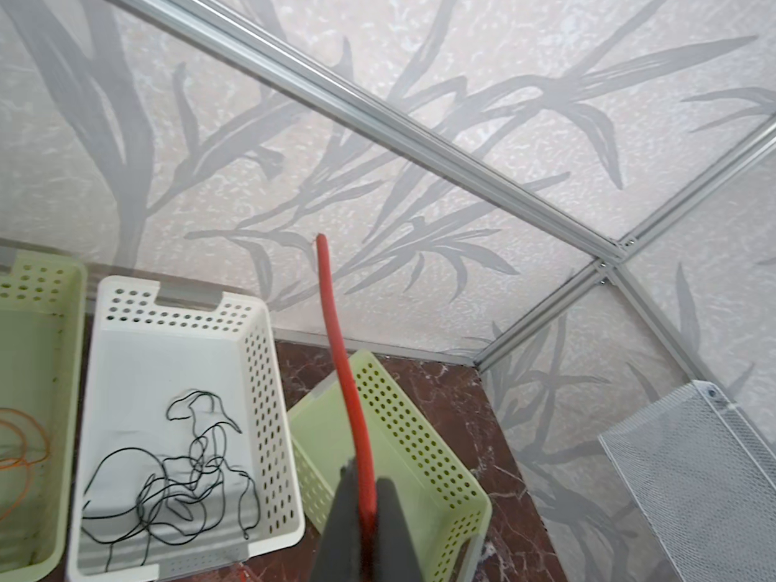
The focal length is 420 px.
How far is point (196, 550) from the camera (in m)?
0.442
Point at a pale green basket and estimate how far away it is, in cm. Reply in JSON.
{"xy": [442, 497], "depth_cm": 66.3}
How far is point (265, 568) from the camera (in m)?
0.474
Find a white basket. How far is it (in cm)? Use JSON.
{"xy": [165, 350], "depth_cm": 55.7}
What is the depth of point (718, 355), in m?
0.703
